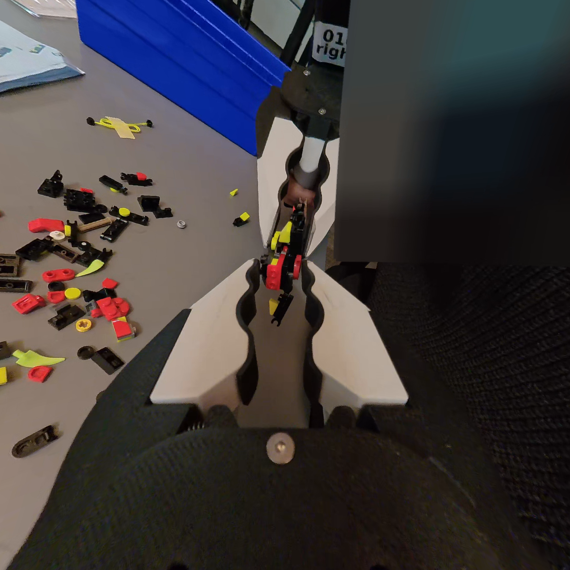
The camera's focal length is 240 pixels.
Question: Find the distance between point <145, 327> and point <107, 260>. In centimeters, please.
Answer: roughly 6.2 cm

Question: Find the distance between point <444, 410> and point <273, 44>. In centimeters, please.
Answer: roughly 680.0 cm

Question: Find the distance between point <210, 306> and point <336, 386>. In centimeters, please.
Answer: roughly 5.6 cm

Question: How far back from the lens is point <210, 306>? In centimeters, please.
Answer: It's 9.5 cm away.

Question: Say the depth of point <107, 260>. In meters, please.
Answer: Somewhere near 0.183 m.

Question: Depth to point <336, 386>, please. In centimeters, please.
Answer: Roughly 6.7 cm from the viewpoint.

